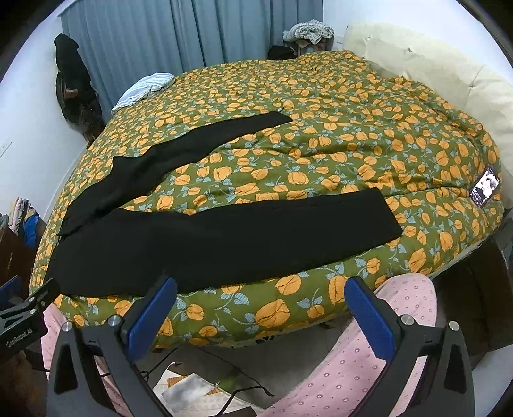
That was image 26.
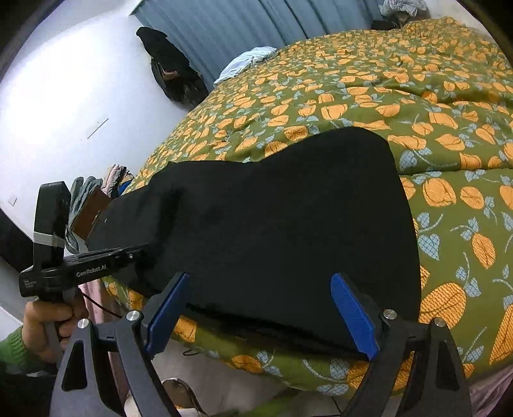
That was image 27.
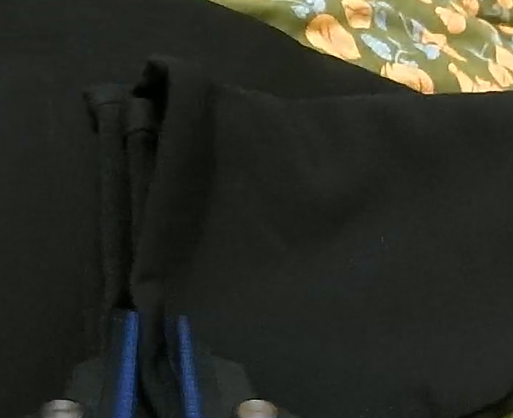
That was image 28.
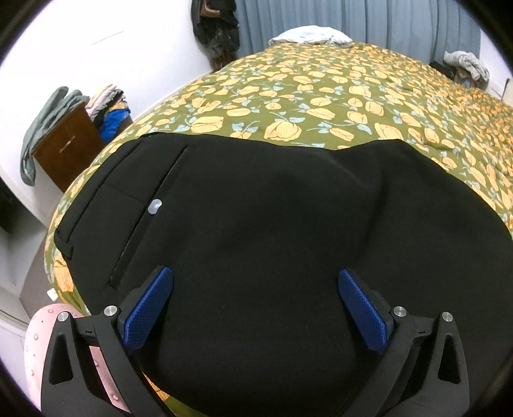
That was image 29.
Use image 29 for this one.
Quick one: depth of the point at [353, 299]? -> It's about 3.2 in away.
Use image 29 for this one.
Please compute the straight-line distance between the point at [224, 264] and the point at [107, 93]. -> They're about 58.9 in apart.
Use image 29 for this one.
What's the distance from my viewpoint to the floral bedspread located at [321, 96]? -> The camera is 11.5 in from the floral bedspread located at [321, 96].
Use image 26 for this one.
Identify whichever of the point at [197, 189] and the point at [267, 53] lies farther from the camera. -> Probably the point at [267, 53].
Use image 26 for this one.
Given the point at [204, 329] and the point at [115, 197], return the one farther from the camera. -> The point at [115, 197] is deeper.
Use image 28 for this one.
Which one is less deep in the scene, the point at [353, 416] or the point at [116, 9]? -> The point at [353, 416] is the nearer one.
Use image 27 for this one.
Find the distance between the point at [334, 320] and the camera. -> Depth: 3.9 in.
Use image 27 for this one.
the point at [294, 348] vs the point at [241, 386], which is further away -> Farther: the point at [241, 386]
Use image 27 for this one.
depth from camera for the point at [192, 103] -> About 88.3 in from the camera.
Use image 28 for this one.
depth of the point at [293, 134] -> 6.3 in or so.
